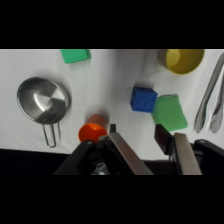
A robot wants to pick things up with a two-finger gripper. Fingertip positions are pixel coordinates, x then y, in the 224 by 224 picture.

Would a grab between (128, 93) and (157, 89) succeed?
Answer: Yes

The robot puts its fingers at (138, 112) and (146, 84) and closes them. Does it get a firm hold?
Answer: Yes

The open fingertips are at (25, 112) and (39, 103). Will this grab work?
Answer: Yes

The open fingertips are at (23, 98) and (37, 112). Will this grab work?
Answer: No

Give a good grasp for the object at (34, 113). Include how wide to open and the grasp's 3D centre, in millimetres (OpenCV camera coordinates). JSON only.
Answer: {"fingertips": [[48, 108], [51, 126]], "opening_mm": 62, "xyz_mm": [-196, 13, 378]}

